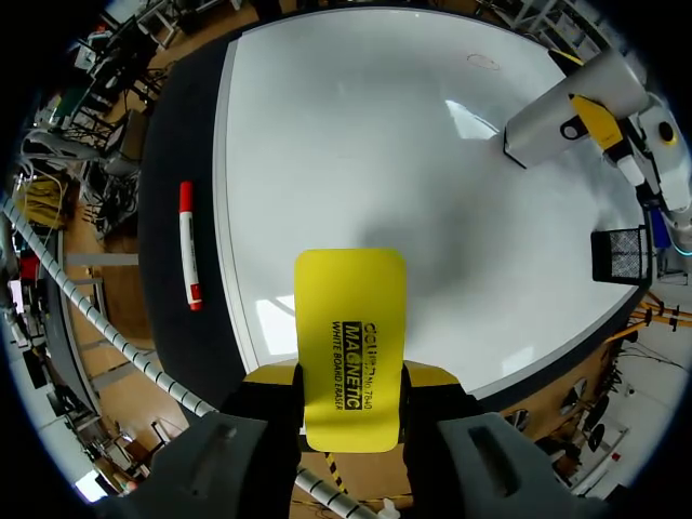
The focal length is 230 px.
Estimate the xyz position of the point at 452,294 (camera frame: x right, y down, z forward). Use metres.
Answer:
(0.093, 0.027, 0.194)

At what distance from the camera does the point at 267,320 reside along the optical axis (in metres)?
0.198

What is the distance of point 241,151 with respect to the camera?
196 millimetres

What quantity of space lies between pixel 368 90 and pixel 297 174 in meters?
0.124

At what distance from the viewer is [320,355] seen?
91 mm

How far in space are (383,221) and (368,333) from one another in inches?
4.81

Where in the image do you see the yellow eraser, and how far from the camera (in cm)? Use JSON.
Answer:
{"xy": [348, 314], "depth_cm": 9.2}

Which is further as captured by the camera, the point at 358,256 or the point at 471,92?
the point at 471,92

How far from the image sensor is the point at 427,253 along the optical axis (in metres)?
0.194

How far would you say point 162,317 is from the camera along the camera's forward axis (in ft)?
0.687

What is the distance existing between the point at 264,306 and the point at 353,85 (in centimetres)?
24.7

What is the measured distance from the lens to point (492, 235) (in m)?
0.192

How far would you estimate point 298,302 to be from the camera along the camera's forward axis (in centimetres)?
9.1

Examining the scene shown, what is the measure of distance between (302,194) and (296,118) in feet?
0.285

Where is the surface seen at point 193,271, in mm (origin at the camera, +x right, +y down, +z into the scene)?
(-166, 8, 197)

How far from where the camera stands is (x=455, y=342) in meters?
0.195

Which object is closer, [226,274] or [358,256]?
[358,256]
